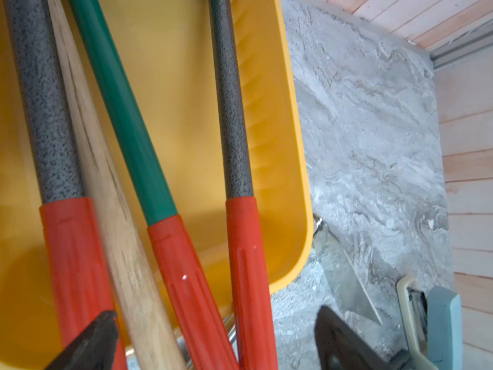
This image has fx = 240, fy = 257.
Give the sideways, vertical and forward/back distances from the fingertips to the small hoe seen at (110, 199). Round it. left by 6 cm, up by 1 cm and forward by 6 cm
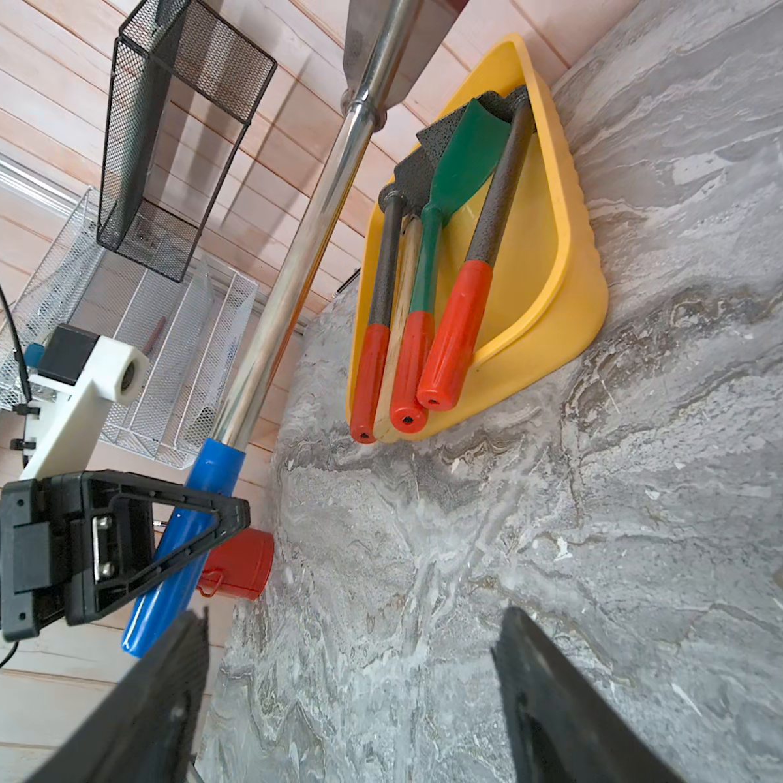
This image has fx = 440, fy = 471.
Give the sideways, vertical and forward/back distances from the fingertips to the storage box seen at (568, 237). Round it. right by 13 cm, up by 5 cm and forward by 21 cm
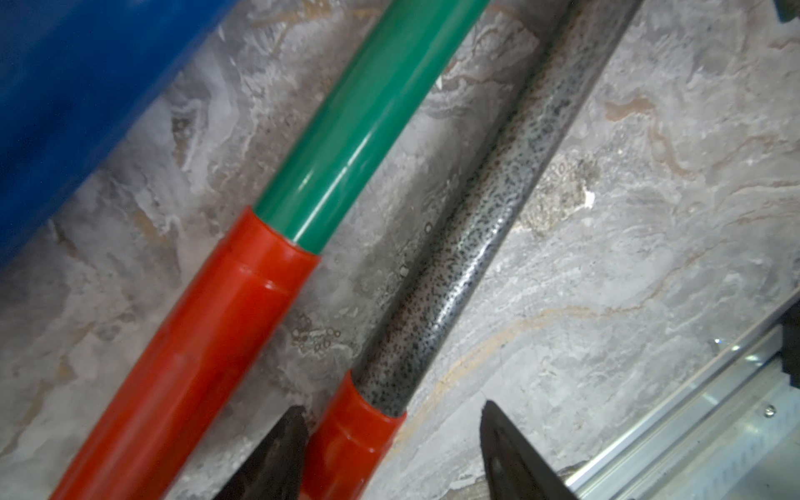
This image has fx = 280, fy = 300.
Give the sideways, vertical and forward/back distances from the fingertips to the green-shafted hoe seen at (368, 117). Round it. left by 1 cm, up by 9 cm and forward by 2 cm
